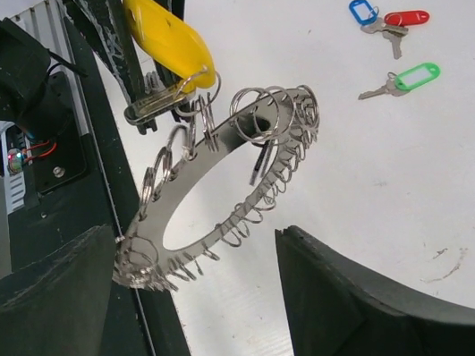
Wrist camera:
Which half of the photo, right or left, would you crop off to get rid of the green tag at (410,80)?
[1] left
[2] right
2
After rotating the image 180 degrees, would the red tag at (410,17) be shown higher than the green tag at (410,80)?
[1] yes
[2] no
2
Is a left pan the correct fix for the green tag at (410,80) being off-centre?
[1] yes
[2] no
2
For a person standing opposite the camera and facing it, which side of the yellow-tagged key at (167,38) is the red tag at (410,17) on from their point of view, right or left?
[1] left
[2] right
1
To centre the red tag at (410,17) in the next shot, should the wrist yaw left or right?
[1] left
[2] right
2
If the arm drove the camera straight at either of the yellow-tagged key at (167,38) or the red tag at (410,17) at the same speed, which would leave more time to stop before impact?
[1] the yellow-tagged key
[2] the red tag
2
